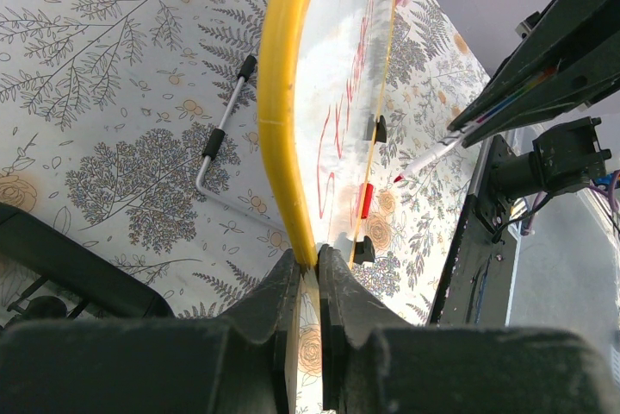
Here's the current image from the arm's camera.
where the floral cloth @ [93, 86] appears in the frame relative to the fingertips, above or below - Above.
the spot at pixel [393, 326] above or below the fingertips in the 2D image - Below.
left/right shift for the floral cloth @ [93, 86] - 16.0 centimeters to the left.
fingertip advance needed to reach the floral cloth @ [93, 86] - 15.5 centimeters.
